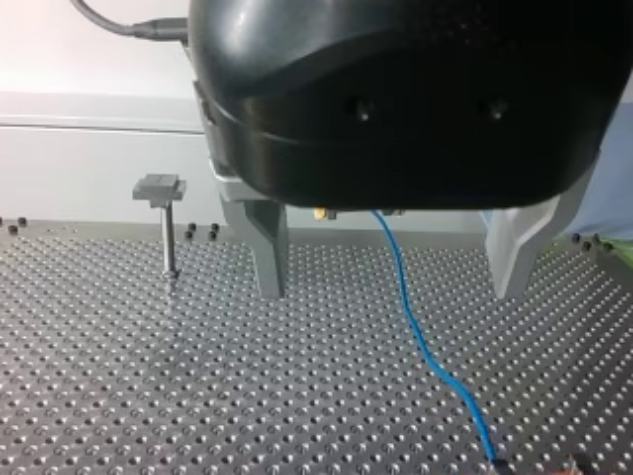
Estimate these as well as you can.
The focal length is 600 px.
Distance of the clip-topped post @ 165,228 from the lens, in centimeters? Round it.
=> 64 cm
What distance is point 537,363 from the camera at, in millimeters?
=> 528 mm
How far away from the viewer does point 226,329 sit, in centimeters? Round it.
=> 56 cm
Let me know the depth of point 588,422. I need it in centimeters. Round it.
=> 45 cm
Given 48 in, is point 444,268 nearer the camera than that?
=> yes
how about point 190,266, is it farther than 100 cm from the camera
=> no
